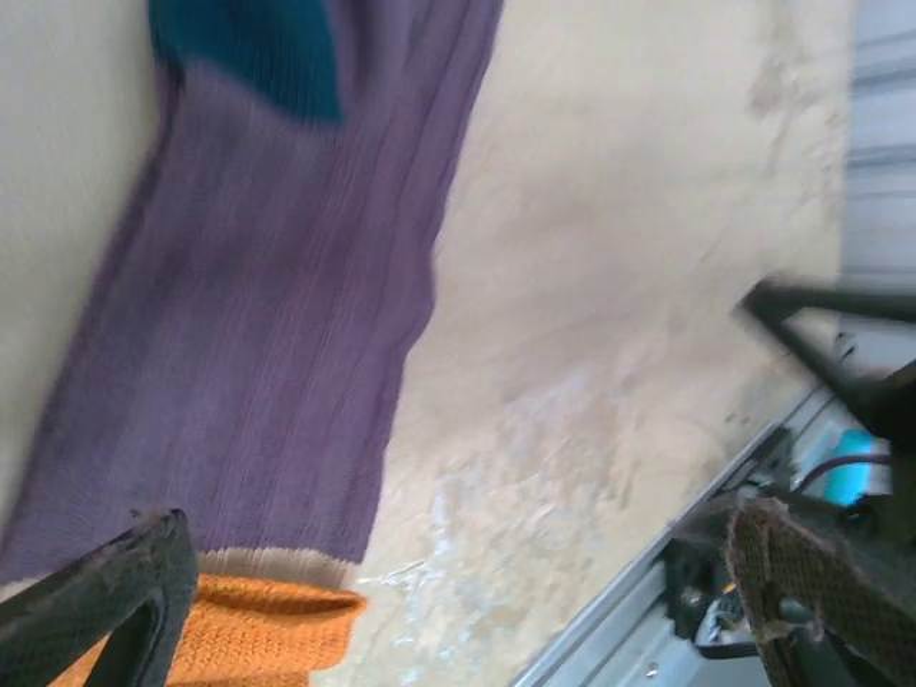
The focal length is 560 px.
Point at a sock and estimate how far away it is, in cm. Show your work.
Position in the image: (259, 308)
Opposite edges: (109, 253), (416, 337)
Apparent size = sqrt((416 - 109)**2 + (337 - 253)**2) = 318 px
Physical size ~ 8.8 cm
Distance from the camera = focal length * physical size / apparent size = 560 * 8.8 / 318 = 15.5 cm
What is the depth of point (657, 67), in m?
0.269
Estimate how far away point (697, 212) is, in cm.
31.5
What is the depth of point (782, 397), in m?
0.452
